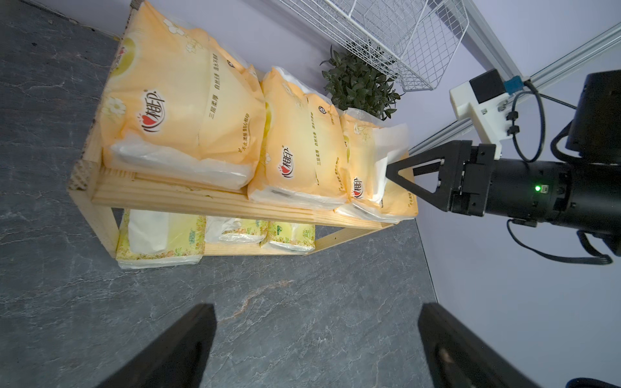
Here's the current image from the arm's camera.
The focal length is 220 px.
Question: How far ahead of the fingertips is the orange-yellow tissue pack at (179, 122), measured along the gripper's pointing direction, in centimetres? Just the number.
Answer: 9.3

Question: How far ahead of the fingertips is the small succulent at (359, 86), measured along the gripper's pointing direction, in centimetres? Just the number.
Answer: 42.0

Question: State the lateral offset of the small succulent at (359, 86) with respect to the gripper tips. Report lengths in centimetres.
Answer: 9.4 to the right

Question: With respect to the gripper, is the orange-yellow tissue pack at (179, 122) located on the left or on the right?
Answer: left

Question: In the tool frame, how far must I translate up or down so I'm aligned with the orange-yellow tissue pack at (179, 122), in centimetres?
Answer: 6.0 up

